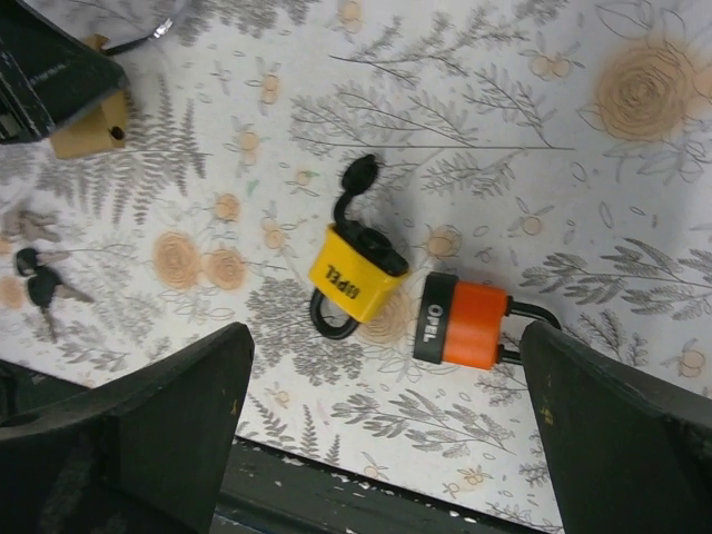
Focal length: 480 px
Operator: how much distance between gripper fingers and the small yellow padlock
A. 101 mm B. 53 mm C. 195 mm
Robot: A
